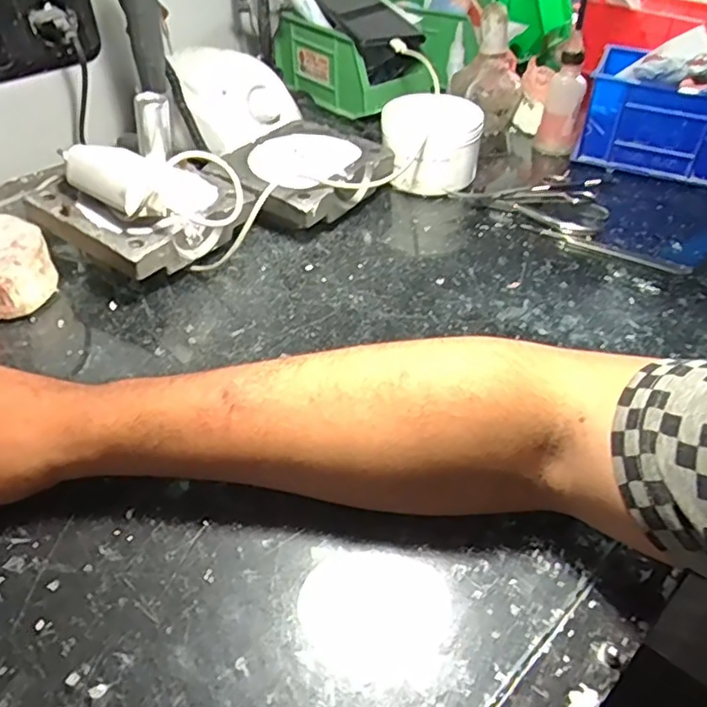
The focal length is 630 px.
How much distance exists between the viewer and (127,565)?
31.4cm

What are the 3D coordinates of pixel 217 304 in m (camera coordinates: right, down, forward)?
(-0.100, -0.036, 0.469)

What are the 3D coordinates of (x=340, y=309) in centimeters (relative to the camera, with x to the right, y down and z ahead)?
(-0.9, -3.2, 46.3)

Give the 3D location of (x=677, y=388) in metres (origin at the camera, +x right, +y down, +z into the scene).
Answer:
(0.135, 0.015, 0.256)

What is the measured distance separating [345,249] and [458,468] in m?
0.270

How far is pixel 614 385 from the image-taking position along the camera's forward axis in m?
0.280

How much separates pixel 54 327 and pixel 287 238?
191 mm

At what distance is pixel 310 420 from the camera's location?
1.014 feet

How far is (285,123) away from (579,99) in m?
0.291

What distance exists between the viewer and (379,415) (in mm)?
302

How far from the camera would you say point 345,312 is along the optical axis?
46.0 cm

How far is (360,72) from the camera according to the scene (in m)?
0.666

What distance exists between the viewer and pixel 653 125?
57.1 centimetres

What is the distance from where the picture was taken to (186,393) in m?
0.321

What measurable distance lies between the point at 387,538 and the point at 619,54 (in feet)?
1.810

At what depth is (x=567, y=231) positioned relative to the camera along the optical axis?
1.738ft

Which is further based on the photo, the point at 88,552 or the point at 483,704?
the point at 88,552

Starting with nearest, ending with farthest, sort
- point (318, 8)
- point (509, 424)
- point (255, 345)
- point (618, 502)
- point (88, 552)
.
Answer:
point (618, 502) < point (509, 424) < point (88, 552) < point (255, 345) < point (318, 8)

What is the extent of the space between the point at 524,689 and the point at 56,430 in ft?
0.825

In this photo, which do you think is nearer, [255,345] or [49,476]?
[49,476]

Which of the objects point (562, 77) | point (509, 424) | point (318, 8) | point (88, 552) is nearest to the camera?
point (509, 424)

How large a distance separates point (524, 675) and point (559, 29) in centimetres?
84.6

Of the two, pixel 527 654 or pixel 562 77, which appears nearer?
pixel 527 654
